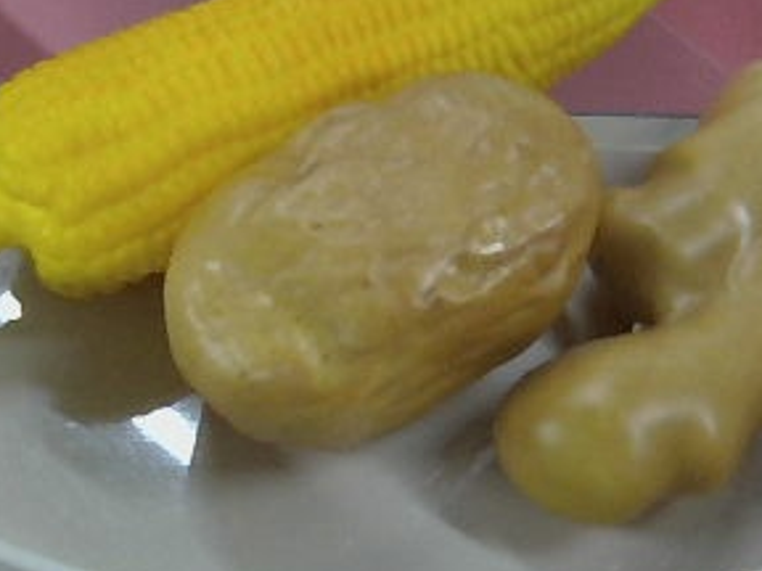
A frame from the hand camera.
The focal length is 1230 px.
Would a gripper moving from the potato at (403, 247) to the corn cob need to go rightward in the frame?
(a) no (b) yes

a

To make the corn cob's bounding box enclose the potato as well, do you extend it on the right or left side?
(a) left (b) right

b

